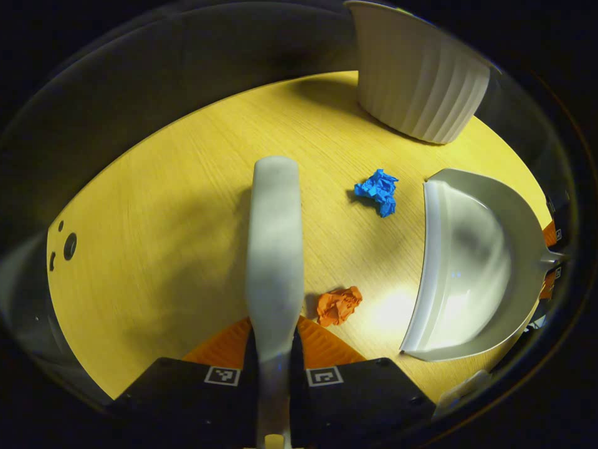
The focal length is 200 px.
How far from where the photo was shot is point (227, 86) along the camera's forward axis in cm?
25.2

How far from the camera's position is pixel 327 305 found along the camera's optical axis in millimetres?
146

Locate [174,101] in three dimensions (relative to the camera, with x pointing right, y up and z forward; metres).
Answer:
(-0.184, 0.221, 0.207)

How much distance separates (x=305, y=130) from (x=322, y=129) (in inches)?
1.00

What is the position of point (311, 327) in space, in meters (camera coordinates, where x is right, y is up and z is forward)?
(0.010, -0.076, 0.114)

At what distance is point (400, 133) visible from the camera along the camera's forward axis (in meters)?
0.271

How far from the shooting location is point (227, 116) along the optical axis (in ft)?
0.838

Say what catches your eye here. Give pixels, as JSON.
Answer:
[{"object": "ribbed white garbage bin", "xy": [418, 74]}, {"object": "dustpan", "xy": [465, 268]}, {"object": "blue paper ball", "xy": [379, 191]}, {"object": "small broom", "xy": [275, 249]}, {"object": "orange paper ball", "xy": [339, 305]}]

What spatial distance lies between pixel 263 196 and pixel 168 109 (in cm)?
26.7

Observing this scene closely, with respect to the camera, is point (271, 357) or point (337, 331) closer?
point (271, 357)

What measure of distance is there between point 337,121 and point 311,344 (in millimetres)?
314

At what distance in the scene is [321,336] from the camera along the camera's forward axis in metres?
0.103

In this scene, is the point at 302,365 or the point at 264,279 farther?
the point at 264,279

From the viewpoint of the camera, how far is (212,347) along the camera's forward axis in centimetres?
8.3

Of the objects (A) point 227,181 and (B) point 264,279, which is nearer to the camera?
(B) point 264,279

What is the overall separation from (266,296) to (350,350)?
0.060 meters

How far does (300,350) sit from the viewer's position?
0.291ft

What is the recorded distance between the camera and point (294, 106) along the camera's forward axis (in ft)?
0.907
